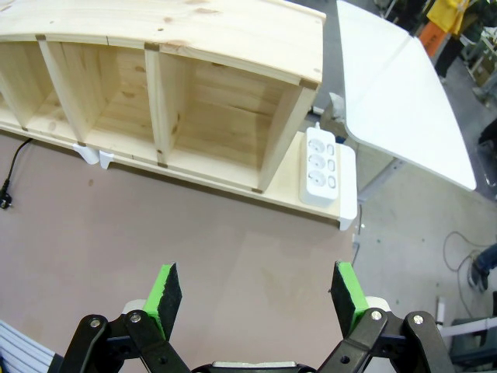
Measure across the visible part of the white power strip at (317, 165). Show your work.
Actual span: about 7.7 cm
Edge pixels: (300, 165), (336, 165)
Apparent span = 336 - 300 = 36 px
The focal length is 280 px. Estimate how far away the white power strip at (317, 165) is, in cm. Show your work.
Depth = focal length * actual span / apparent span = 280 * 7.7 / 36 = 59.9 cm
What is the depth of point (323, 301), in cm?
52.5
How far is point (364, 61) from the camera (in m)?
1.017
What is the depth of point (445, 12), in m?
2.016
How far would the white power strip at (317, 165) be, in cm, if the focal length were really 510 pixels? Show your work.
Depth = focal length * actual span / apparent span = 510 * 7.7 / 36 = 109.1 cm
